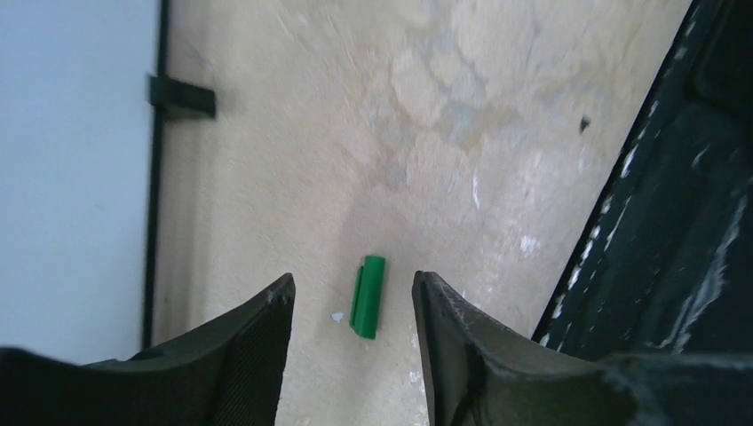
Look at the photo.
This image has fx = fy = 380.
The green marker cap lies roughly 0.048 meters from the fingertips.
